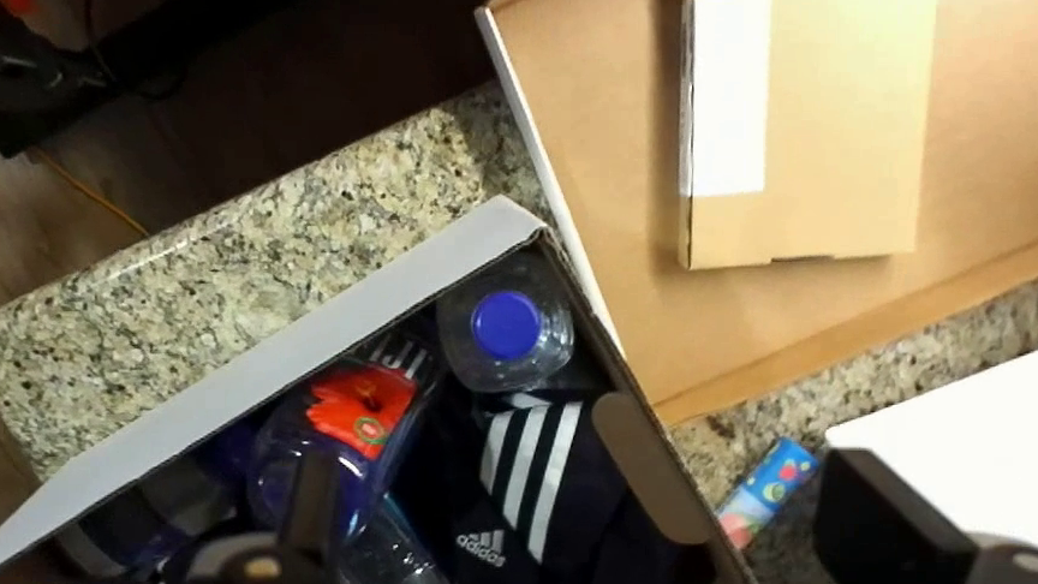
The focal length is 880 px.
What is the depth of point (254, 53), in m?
1.407
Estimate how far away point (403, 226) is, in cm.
64.5
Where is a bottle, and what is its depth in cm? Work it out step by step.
Position in the image: (505, 316)
Edges: (448, 362), (565, 297)
Apparent size = √((565 - 448)² + (362 - 297)²) = 134 px
True size ≈ 6.3 cm
Distance = focal length × true size / apparent size = 880 × 6.3 / 134 = 41.4 cm
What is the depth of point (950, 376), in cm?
68.7
